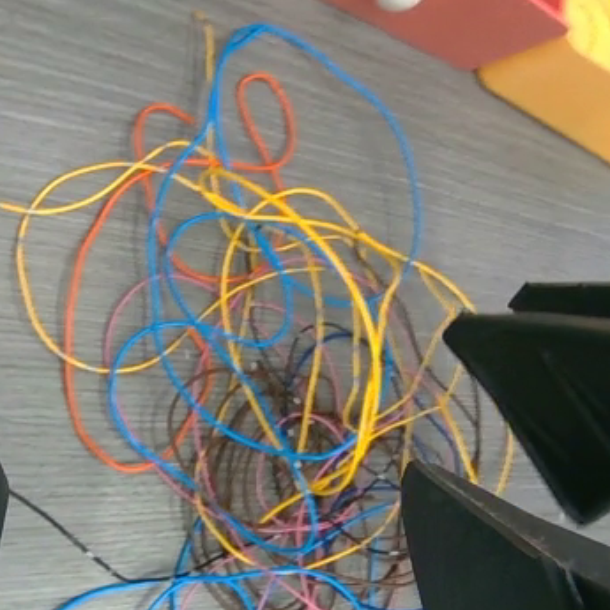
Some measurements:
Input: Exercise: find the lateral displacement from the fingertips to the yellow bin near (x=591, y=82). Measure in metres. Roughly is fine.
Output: right by 0.22 metres
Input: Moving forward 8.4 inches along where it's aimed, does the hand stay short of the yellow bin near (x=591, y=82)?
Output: yes
